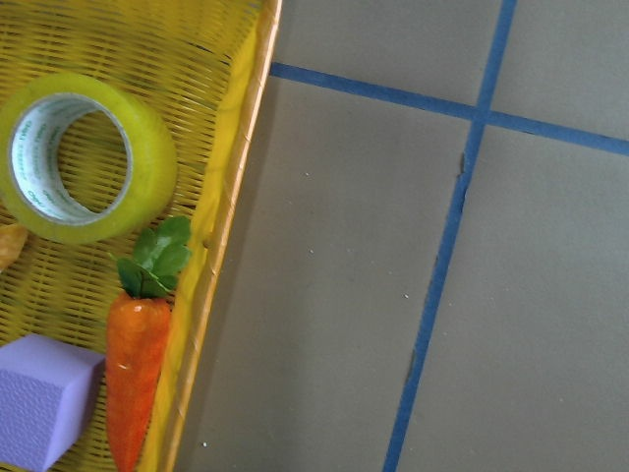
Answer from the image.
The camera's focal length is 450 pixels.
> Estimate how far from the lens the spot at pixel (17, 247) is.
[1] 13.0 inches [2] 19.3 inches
1
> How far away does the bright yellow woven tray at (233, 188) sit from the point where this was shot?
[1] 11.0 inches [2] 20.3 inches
1
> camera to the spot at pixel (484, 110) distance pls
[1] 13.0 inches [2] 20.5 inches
1
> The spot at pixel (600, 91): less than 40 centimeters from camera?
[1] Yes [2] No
1
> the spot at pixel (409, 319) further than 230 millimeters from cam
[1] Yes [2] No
1
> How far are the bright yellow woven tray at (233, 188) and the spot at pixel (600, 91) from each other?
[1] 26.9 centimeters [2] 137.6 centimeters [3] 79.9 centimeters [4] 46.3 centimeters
1
